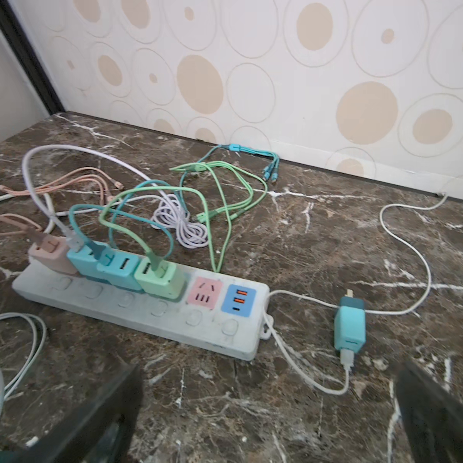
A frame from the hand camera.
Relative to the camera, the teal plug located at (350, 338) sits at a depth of 267 mm.
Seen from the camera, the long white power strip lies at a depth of 284 mm.
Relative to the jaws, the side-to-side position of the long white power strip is 58 mm left.
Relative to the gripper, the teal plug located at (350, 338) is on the right.
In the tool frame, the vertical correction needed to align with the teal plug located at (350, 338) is 127 mm down.
